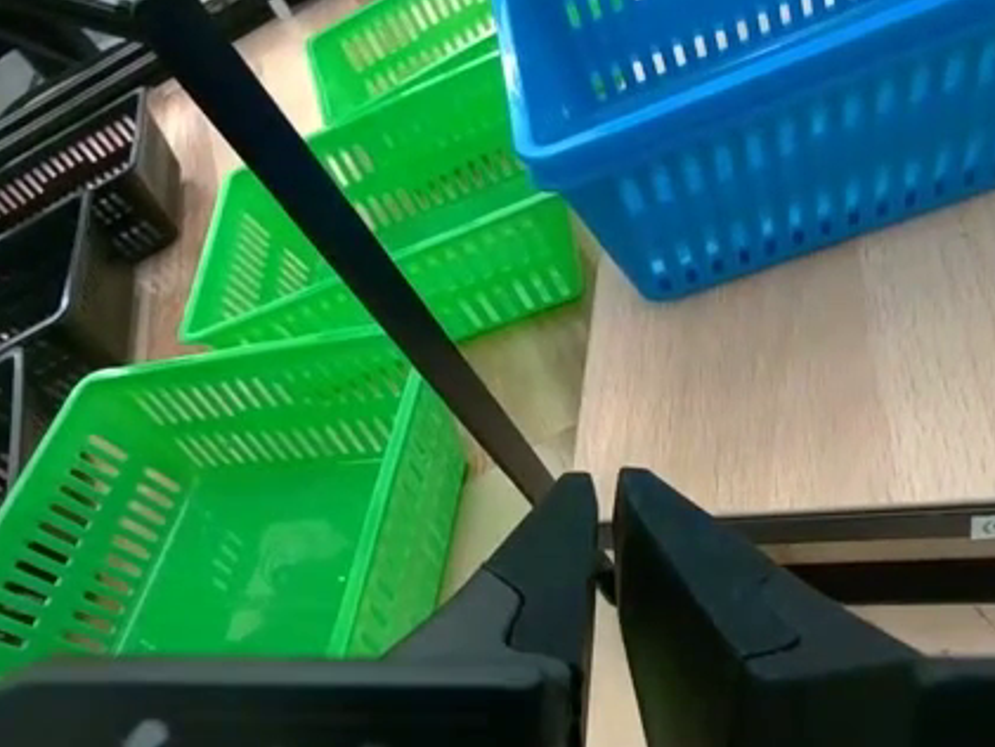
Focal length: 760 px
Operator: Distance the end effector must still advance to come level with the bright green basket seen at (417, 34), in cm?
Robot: 37.3 cm.
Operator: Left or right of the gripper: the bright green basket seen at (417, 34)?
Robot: Left.
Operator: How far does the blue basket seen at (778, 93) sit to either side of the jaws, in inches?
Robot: Right by 1.8 in.
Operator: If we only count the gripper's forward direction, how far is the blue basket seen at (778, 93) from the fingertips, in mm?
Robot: 77 mm.
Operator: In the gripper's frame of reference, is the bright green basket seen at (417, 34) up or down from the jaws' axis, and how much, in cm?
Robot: Up by 8.4 cm.
